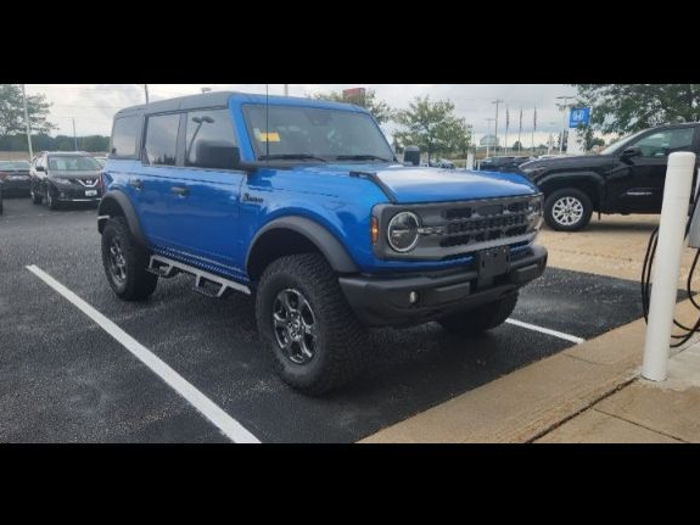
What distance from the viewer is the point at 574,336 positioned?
4593 millimetres

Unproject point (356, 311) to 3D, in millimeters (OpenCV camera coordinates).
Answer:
(34, 274, 3067)

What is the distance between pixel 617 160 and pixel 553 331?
597 cm

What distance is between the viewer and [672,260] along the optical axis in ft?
11.6

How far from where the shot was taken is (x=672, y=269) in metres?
3.54

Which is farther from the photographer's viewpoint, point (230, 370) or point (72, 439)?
point (230, 370)

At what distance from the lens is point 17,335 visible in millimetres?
4632

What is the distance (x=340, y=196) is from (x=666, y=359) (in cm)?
243

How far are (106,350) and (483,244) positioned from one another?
301cm

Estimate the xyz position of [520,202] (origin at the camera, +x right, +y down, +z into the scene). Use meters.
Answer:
(1.14, -0.40, 3.69)

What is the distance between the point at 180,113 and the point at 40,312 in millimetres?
2439

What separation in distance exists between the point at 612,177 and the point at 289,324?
7.89 m

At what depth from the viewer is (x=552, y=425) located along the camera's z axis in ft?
10.1

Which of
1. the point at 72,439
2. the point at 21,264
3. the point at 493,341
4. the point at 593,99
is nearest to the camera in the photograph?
the point at 72,439

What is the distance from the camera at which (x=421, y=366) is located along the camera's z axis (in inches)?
158

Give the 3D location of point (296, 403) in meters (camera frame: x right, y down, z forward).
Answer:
(-0.33, 0.88, 3.37)

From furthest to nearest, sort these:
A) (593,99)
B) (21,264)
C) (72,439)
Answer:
(593,99), (21,264), (72,439)

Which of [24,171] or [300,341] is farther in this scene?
[24,171]

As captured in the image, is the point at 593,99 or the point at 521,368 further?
the point at 593,99

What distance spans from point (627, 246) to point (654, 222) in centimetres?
326

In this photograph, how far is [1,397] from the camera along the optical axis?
3.44 meters

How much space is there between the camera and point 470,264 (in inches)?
130

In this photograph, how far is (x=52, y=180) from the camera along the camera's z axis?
14.6m
